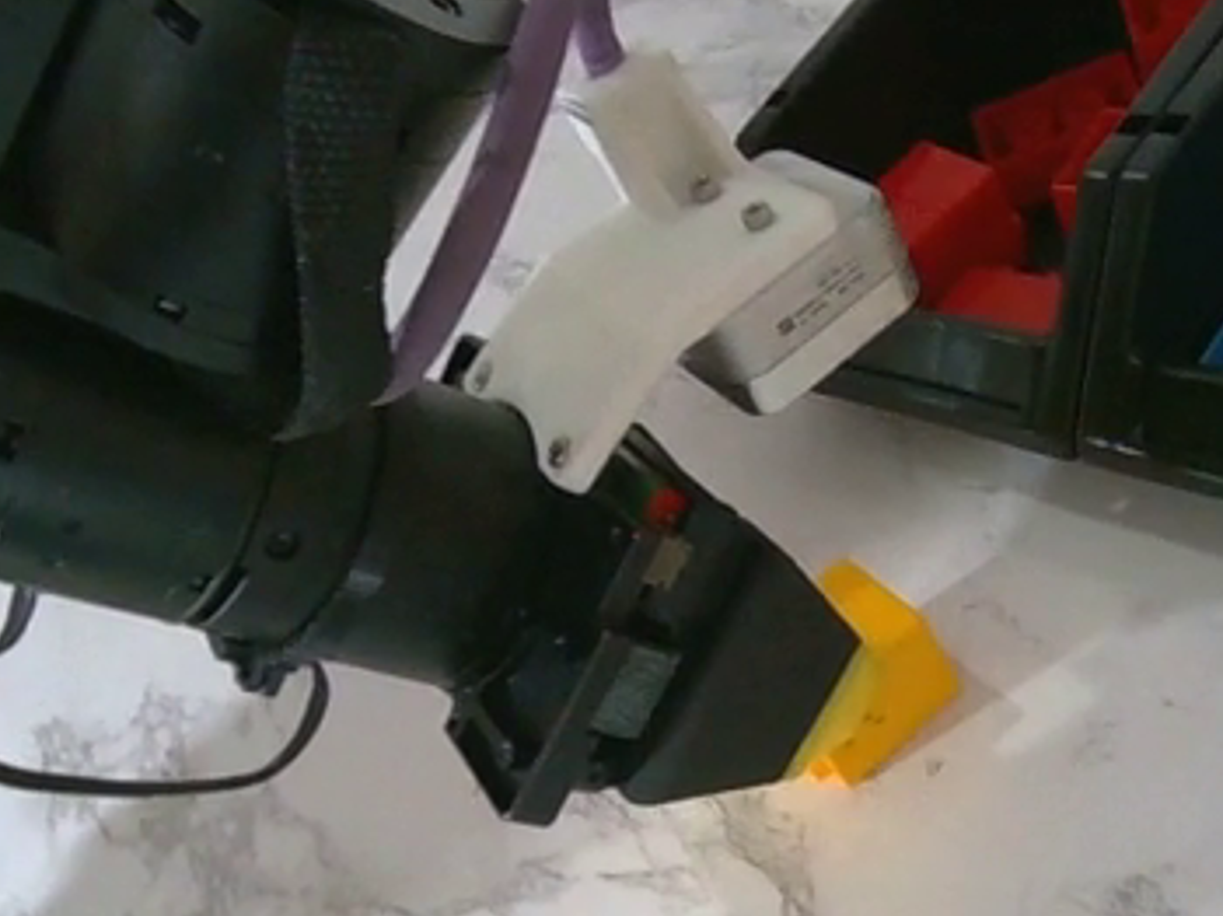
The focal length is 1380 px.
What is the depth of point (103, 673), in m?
0.530
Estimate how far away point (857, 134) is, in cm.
40.4
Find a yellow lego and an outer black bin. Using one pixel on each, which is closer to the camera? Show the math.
Yellow lego: pixel (903, 676), depth: about 33.1 cm
Outer black bin: pixel (994, 1), depth: about 42.0 cm
Comparison: 33.1 < 42.0
Closer: yellow lego
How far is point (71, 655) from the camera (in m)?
0.547
